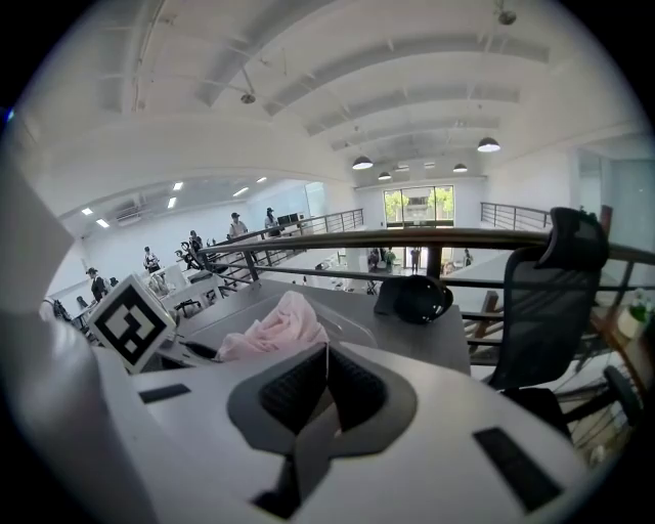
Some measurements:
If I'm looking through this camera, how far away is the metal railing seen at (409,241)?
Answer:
Maybe 0.62 m.
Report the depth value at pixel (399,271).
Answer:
6.91 m.
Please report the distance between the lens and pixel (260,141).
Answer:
That's 2.61 m.
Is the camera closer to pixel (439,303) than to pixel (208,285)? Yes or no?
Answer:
yes
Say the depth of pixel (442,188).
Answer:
It's about 5.13 m away.
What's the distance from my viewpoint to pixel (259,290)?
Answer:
That's 0.94 m.
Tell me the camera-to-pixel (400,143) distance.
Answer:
It's about 4.29 m away.
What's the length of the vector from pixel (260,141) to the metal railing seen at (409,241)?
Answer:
Somewhere around 3.67 m.
